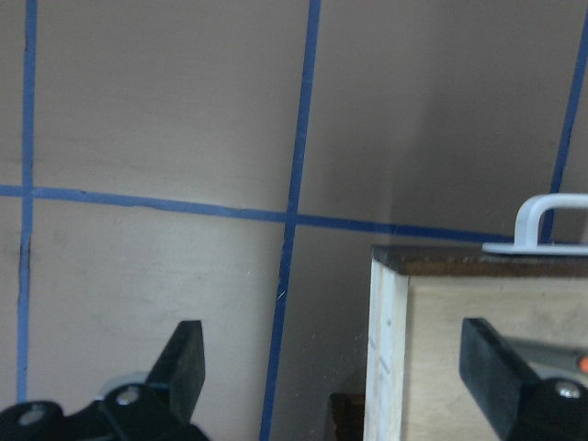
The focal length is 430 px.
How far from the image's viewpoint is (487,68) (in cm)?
37.7

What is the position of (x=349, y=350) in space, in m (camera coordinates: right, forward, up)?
(0.046, 0.413, -0.126)

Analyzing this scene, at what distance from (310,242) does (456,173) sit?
0.146 metres

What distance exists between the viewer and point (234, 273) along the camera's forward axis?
15.73 inches

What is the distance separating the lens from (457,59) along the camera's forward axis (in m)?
0.376

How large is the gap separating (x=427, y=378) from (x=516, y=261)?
0.368 feet

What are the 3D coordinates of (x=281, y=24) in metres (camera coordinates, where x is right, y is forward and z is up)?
(-0.017, 0.368, 0.167)

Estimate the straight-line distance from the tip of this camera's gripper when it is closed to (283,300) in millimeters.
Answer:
250

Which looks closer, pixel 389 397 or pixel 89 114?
pixel 389 397

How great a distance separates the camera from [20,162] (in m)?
0.380

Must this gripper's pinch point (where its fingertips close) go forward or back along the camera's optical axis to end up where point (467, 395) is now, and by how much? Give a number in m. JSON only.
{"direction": "forward", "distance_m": 0.134}

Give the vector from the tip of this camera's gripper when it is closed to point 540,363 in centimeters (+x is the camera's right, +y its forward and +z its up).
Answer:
(15.1, 13.2, -5.9)

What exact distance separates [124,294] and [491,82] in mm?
384

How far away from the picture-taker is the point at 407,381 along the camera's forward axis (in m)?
0.292

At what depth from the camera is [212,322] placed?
15.98 inches

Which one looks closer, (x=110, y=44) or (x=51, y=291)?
(x=110, y=44)

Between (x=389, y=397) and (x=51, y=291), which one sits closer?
(x=389, y=397)

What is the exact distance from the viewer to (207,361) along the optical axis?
1.349 feet

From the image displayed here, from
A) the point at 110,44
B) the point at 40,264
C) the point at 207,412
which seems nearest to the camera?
the point at 110,44

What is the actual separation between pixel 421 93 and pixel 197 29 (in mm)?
202

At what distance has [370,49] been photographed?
373 millimetres

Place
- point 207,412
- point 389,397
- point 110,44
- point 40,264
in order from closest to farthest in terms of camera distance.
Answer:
point 389,397
point 110,44
point 40,264
point 207,412

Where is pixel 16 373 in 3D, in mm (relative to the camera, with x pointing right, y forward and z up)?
(-273, 409, -148)

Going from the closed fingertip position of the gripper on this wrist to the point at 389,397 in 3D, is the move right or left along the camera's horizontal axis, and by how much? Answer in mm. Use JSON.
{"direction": "right", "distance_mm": 39}

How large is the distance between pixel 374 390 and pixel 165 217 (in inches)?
9.14

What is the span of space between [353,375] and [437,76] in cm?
28.8

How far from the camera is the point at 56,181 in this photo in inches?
15.09
